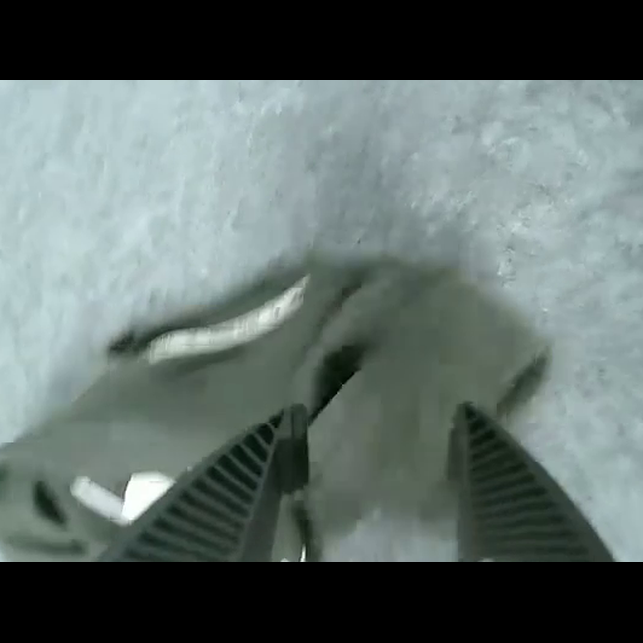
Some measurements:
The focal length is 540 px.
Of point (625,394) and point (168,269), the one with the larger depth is point (168,269).
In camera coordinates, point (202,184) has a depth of 29 cm.
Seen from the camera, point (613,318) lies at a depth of 25 cm.
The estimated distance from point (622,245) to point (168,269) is 23 cm.
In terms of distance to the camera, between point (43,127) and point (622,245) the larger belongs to point (43,127).
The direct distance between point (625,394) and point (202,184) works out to 24 cm.
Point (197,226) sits 29 cm from the camera.
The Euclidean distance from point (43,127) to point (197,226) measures 11 cm.
